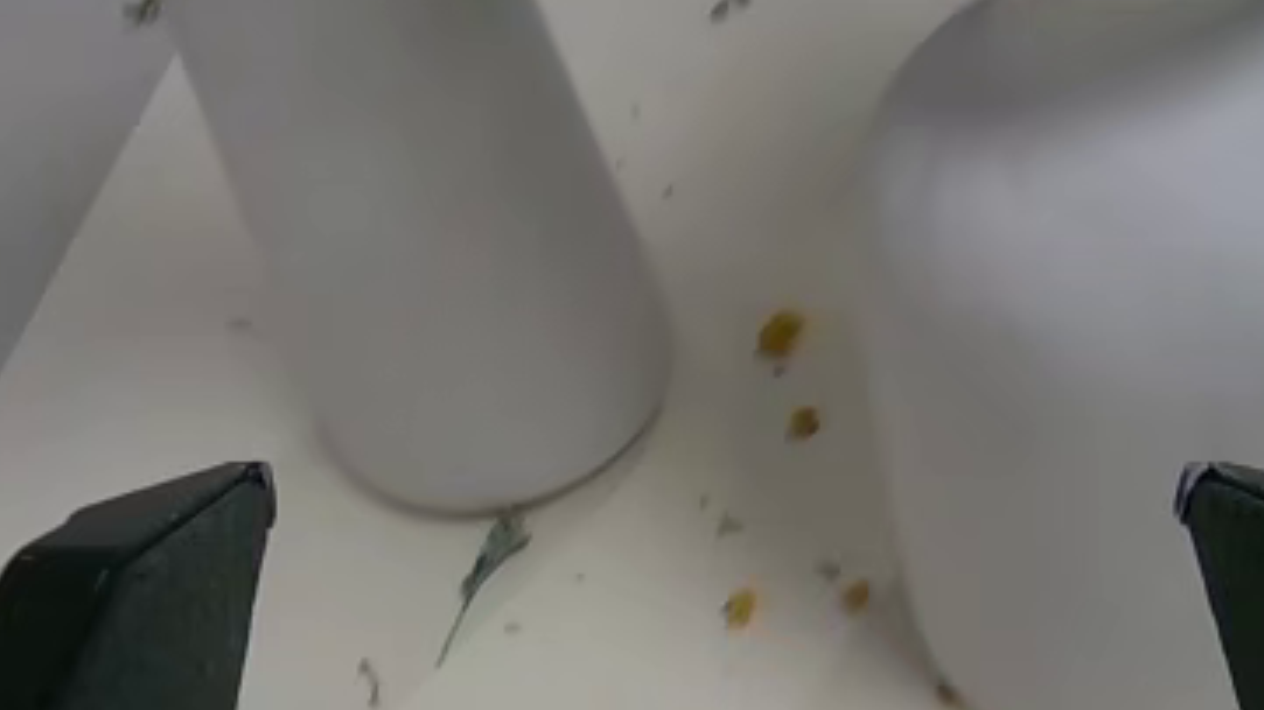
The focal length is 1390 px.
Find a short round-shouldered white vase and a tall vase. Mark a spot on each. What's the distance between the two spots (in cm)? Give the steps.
Short round-shouldered white vase: pixel (1174, 211), depth ≈ 15.1 cm
Tall vase: pixel (467, 316), depth ≈ 25.7 cm
Offset in the image plane ≈ 8.7 cm
Depth offset = 25.7 - 15.1 = 10.6 cm
Total distance = √(offset in the image plane² + depth offset²) = √(8.7² + 10.6²) = 13.7 cm
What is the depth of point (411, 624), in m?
0.278
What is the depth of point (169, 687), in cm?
8.1
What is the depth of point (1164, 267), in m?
0.153
